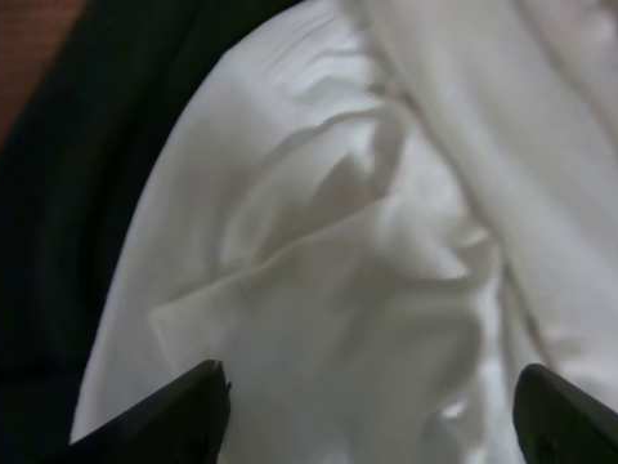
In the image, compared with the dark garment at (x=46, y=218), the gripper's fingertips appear lower.
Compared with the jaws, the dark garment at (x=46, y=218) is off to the left.
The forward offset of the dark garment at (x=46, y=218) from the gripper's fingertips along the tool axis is 1.9 cm.
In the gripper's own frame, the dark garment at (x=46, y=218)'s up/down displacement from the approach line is 3.3 cm up.
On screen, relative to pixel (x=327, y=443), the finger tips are higher.
